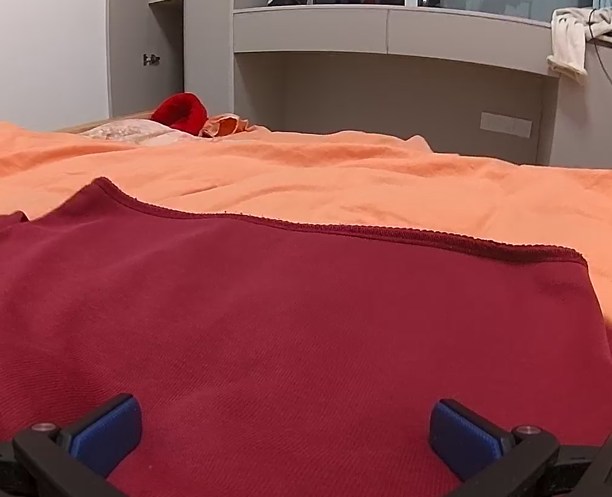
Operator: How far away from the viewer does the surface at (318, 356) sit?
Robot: 19.2 cm
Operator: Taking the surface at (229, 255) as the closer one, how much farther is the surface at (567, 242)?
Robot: 9.4 cm
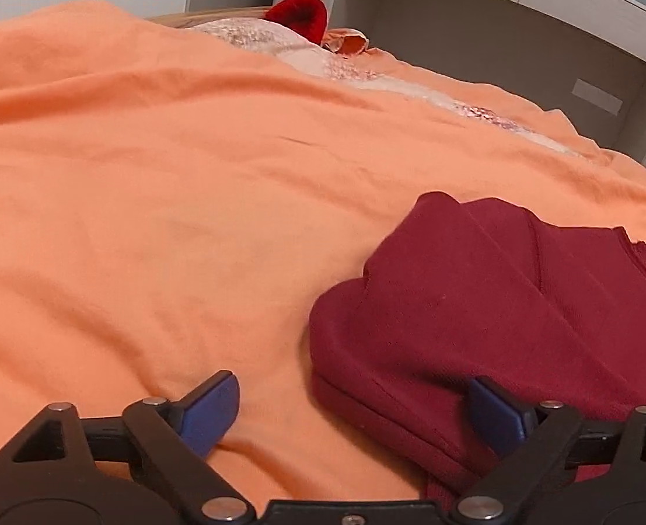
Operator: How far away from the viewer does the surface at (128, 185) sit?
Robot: 23.9 cm
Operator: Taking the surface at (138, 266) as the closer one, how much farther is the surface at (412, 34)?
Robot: 177.0 cm
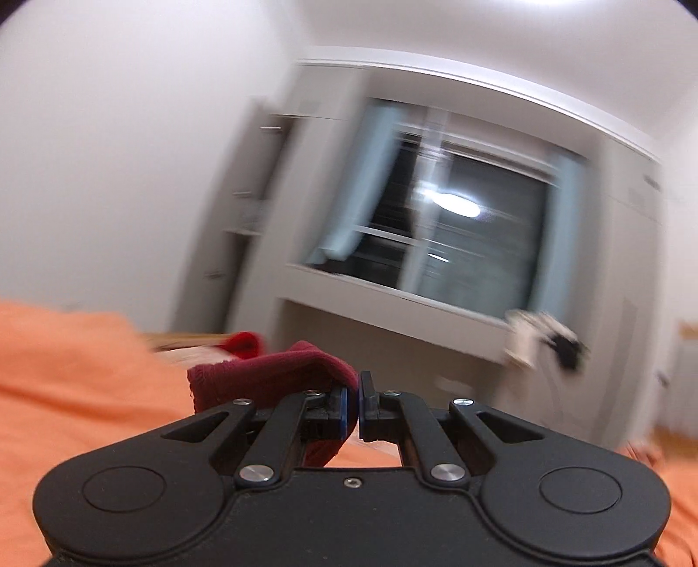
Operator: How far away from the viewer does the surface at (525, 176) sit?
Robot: 248.2 cm
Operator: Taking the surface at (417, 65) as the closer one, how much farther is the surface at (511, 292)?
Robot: 62.8 cm
